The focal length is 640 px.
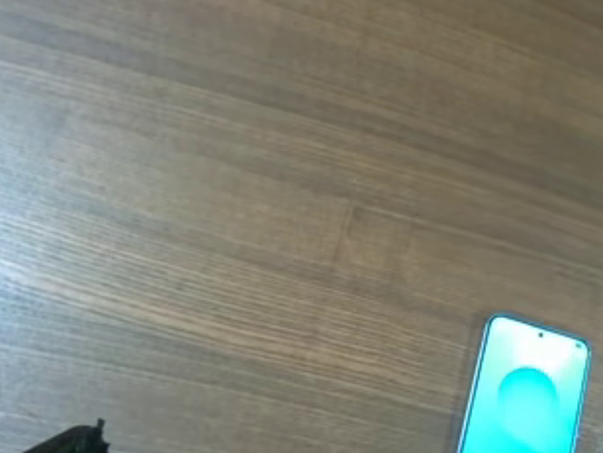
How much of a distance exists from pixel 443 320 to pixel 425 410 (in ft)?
0.176

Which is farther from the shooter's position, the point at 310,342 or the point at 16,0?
the point at 16,0

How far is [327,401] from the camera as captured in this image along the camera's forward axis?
355 mm

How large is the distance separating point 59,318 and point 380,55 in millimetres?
243

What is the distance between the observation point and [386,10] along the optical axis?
0.421 metres

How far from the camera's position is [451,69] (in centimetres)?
41.6

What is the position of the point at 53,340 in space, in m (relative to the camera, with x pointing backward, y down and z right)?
(-0.350, 0.058, -0.123)

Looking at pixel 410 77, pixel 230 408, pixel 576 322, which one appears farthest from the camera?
pixel 410 77

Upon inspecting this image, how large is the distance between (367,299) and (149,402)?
5.06 inches

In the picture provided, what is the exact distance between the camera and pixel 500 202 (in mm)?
396

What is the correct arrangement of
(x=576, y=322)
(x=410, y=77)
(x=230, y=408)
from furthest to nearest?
(x=410, y=77) > (x=576, y=322) > (x=230, y=408)

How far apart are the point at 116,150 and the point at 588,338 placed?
305 millimetres

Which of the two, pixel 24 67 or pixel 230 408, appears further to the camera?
pixel 24 67

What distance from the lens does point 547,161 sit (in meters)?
0.407

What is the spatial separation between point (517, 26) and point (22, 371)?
37.0 cm

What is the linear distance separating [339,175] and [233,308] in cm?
10.1

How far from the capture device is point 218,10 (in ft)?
1.335

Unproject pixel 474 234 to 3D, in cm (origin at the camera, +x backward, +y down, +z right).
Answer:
(-38.9, 0.5, 11.0)

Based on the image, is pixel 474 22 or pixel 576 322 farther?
pixel 474 22

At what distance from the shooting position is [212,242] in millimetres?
371

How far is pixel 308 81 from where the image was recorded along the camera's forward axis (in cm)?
40.2

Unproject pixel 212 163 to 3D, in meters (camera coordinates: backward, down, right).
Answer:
(-0.382, -0.036, -0.049)

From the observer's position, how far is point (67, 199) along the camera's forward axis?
369mm
